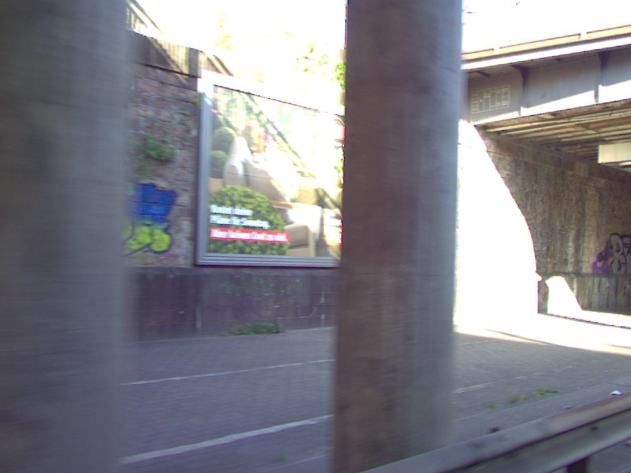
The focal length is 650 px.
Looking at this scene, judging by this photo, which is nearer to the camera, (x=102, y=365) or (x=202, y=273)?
(x=102, y=365)

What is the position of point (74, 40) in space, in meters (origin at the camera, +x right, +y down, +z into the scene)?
(-0.73, -0.57, 1.92)

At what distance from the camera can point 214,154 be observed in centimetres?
1012

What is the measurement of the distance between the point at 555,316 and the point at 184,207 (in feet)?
33.6

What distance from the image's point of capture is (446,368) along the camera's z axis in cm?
795

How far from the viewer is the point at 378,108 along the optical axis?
334 centimetres

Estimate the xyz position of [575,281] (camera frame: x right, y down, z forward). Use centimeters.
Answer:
(724, 126, 1926)

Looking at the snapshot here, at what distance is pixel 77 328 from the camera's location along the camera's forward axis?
331 inches

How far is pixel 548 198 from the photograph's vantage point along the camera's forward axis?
1831 centimetres

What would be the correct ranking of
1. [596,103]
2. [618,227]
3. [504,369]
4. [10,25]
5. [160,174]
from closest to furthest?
[10,25] → [504,369] → [160,174] → [596,103] → [618,227]

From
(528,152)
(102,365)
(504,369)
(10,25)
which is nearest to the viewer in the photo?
(10,25)

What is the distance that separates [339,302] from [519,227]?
14.7m

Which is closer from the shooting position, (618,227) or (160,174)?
(160,174)

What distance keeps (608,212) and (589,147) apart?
113 inches

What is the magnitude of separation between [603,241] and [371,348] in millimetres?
14145

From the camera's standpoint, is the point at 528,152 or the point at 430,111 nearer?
the point at 430,111

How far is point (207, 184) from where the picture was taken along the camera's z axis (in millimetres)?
9968

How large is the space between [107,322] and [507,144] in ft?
37.6

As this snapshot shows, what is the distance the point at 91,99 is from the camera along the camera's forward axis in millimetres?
1977

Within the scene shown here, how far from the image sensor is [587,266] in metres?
20.3

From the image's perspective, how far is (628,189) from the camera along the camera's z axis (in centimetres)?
2238

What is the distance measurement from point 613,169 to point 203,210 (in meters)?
15.8

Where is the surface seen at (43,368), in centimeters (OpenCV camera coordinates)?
(-292, 135, 668)
